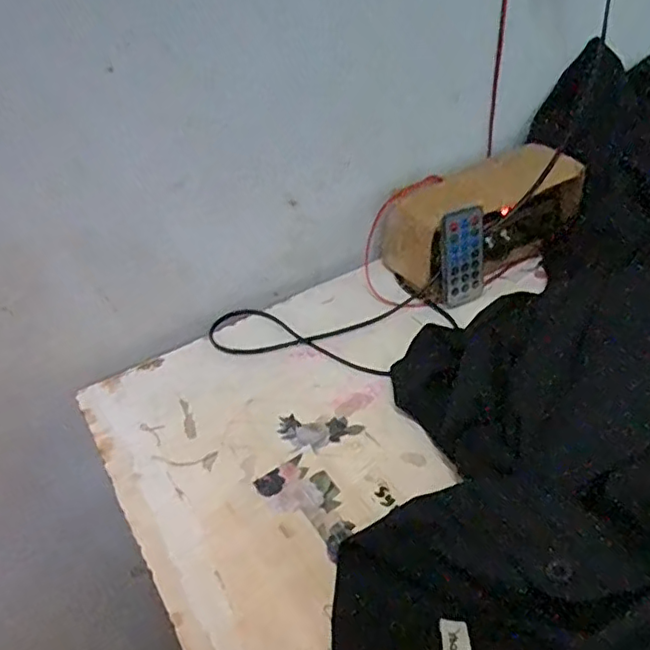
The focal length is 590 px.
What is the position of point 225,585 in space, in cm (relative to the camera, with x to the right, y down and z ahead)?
(-6.0, 15.8, 36.1)

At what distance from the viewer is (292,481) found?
0.409 meters

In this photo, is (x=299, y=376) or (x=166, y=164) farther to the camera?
(x=299, y=376)

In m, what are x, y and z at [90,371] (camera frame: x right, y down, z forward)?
(-0.196, 0.039, 0.497)

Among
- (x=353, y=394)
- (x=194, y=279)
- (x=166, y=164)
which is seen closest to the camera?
(x=166, y=164)

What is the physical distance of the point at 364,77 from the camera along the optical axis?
0.497 metres

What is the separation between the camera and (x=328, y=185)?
532mm

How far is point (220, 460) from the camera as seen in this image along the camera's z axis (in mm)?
430

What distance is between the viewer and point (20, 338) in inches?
18.04

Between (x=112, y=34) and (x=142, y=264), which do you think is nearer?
(x=112, y=34)

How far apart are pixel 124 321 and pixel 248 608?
252 millimetres

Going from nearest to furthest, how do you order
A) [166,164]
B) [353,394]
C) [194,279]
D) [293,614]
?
[293,614] → [166,164] → [353,394] → [194,279]

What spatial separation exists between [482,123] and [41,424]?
0.496 m

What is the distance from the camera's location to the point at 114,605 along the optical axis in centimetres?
63.1

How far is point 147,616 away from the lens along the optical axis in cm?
64.6

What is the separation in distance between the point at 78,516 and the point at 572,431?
47.0 cm

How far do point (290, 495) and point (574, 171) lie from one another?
38.9cm

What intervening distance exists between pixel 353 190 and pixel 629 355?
0.282 meters

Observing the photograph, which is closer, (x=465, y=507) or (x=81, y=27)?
(x=81, y=27)

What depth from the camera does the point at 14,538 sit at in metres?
0.560

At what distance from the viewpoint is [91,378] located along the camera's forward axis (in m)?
0.502

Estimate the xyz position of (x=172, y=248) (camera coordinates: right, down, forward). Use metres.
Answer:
(-0.124, -0.062, 0.482)

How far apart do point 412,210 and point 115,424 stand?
0.299m
